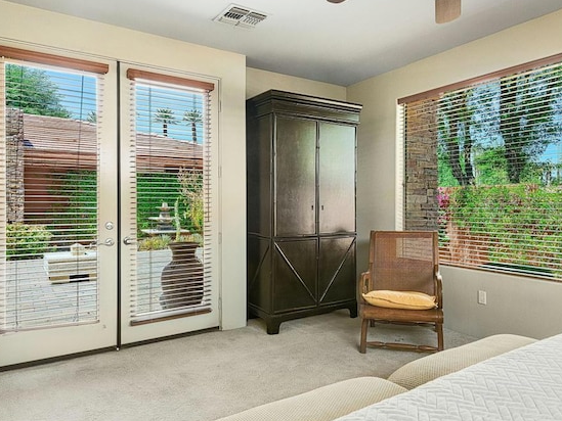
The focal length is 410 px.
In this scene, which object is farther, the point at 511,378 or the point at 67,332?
the point at 67,332

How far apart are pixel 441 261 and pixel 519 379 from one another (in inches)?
117

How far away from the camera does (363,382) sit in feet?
5.32

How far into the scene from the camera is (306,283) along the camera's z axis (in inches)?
161

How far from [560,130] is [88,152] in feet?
12.3

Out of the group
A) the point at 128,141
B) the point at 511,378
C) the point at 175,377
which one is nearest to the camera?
the point at 511,378

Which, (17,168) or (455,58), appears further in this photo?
(455,58)

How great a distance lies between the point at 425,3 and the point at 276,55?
5.16 ft

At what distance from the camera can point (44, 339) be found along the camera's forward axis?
10.4ft

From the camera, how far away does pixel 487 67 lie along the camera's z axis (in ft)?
11.5

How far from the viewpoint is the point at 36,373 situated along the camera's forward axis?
9.72 feet

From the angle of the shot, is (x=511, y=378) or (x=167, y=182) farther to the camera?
(x=167, y=182)

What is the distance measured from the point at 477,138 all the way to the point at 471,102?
0.35 m

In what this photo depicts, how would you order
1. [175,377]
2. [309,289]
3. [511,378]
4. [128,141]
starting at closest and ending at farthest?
[511,378] → [175,377] → [128,141] → [309,289]

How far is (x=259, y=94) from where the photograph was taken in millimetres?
4222

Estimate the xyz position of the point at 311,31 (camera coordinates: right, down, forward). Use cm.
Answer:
(26, -153, 344)

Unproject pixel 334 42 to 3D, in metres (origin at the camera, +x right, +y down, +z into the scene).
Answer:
(0.49, -1.54, 3.68)

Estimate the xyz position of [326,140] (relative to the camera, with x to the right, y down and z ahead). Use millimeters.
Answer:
(471, -730, 4212)

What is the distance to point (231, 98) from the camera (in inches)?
156

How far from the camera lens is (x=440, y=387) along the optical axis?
1122 millimetres

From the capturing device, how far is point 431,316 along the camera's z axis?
3141 mm

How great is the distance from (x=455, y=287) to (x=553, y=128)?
5.36ft

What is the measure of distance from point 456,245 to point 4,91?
399cm
